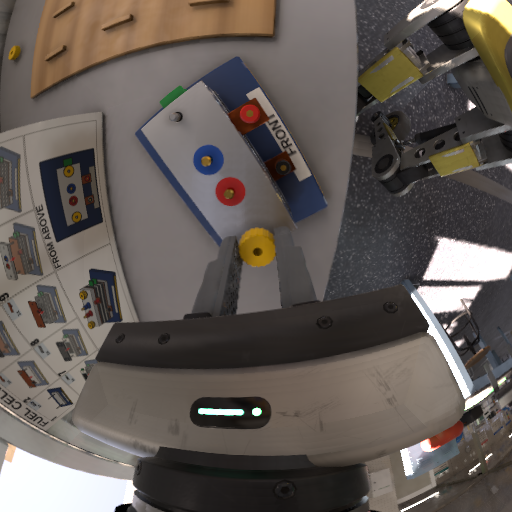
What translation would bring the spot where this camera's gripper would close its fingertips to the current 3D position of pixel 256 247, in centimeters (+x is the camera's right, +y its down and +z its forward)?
(-0.1, 0.3, -1.0)

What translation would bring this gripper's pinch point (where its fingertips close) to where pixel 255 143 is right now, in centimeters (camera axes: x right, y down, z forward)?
(-0.2, -9.7, 3.5)

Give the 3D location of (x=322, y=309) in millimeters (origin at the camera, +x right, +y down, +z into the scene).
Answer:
(20, 16, 62)

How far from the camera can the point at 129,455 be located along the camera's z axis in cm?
48.6

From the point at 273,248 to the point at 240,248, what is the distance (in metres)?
0.022

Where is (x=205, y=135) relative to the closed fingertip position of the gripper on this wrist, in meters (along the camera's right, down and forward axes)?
(-0.035, -0.073, -0.023)

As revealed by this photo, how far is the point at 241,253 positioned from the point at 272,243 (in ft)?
0.072

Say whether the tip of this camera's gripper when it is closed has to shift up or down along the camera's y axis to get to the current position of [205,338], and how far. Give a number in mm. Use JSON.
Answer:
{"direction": "down", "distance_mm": 33}

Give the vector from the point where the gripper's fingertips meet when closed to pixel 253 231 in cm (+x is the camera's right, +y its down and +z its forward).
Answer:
(-0.3, -0.8, -0.9)

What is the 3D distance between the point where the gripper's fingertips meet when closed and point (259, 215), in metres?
0.024

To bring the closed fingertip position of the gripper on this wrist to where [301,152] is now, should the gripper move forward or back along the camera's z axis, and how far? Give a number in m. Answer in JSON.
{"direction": "forward", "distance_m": 0.039}

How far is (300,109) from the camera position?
0.178m

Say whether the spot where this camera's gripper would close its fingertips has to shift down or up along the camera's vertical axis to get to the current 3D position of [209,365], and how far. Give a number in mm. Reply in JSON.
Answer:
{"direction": "down", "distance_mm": 38}

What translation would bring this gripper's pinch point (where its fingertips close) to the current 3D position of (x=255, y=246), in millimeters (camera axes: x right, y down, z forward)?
(-2, 2, -10)

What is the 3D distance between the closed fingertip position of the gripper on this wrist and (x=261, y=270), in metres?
0.132

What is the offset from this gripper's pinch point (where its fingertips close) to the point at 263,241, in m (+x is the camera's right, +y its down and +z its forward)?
(0.004, -0.001, -0.012)

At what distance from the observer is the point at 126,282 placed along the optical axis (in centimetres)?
30.2

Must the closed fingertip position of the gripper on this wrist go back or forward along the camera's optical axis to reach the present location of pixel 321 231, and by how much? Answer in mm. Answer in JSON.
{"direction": "forward", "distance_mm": 98}

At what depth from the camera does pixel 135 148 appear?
0.198 metres

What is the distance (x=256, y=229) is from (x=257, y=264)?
0.024 meters
